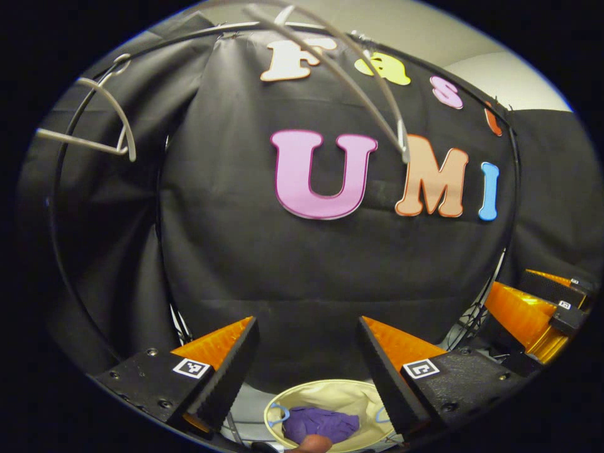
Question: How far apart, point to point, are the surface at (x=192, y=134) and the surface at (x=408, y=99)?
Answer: Straight line: 75 cm.

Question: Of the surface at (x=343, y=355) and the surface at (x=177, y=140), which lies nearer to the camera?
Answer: I'd say the surface at (x=177, y=140).

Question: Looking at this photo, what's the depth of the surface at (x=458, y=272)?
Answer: Approximately 62 cm.

